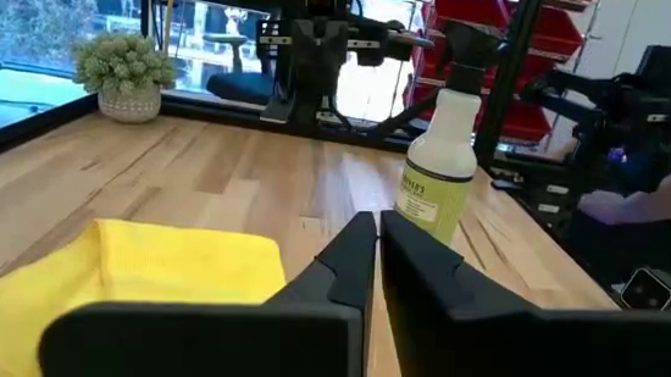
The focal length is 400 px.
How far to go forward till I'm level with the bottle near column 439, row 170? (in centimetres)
25.8 cm
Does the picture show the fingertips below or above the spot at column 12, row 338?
above
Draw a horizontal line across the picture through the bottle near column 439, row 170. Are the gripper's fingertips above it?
no
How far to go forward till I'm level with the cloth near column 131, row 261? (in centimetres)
20.1 cm
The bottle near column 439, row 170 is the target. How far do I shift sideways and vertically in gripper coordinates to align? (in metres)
0.083 m to the right, then 0.082 m down
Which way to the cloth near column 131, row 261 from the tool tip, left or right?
left
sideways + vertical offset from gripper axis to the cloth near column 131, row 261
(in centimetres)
19.9 cm to the left, then 14.8 cm down
